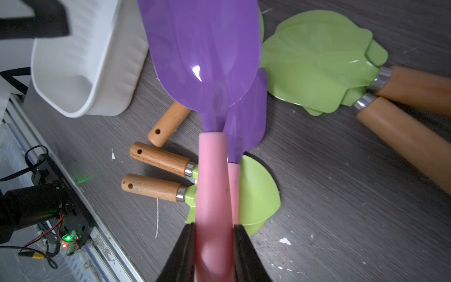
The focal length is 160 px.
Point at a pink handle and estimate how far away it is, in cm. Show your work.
Pixel: (213, 207)
Edge pixels: (196, 207), (231, 207)
Span in pixels = 231 - 196 = 35 px
True span ≈ 1.9 cm
Distance from the camera = focal length * true span / span in pixels = 160 * 1.9 / 35 = 8.7 cm
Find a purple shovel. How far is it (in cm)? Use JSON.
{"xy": [204, 34], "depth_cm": 9.1}
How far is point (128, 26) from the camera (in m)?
0.193
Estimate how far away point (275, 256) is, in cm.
17.4
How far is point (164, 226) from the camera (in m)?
0.229
